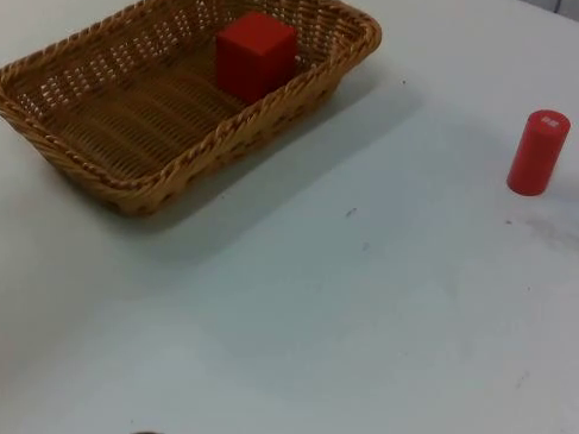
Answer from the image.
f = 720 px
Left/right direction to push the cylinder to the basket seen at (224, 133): left.
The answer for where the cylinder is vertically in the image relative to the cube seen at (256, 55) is down.
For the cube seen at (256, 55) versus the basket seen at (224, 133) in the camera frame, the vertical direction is up.
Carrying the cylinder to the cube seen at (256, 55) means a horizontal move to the left in the frame.
